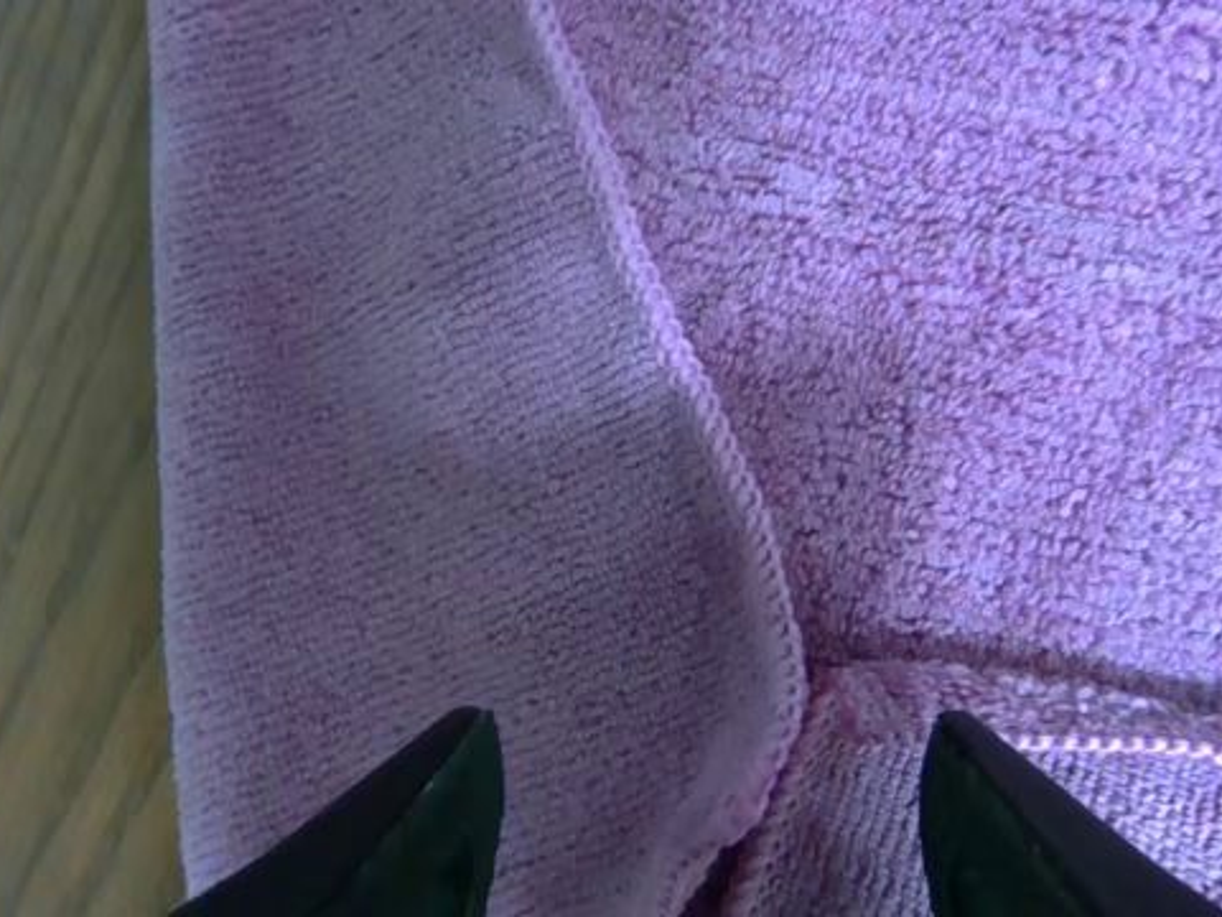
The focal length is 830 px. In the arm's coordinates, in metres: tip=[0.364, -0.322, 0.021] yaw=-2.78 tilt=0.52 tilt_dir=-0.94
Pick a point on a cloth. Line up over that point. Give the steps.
Cloth: pixel (1062, 253)
Going straight down, the gripper lands at: (708, 730)
Offset right in the picture ≈ 0.046 m
Offset up in the picture ≈ 0.062 m
Picture right, in the arm's axes = (cos(yaw), sin(yaw)) = (cos(-2.78), sin(-2.78)) = (-0.935, -0.354)
Picture up, in the arm's axes = (-sin(yaw), cos(yaw)) = (0.354, -0.935)
Move = offset right × picture right + offset up × picture up = 0.046 × (-0.935, -0.354) + 0.062 × (0.354, -0.935) = (-0.021, -0.074) m
Goal = tip + move = (0.364, -0.322) + (-0.021, -0.074) = (0.343, -0.396) m
Distance to move = √((-0.021)² + (-0.074)²) = 0.077 m
Already lined up (within 0.02 m)? 0.077 ≥ 0.02, so no
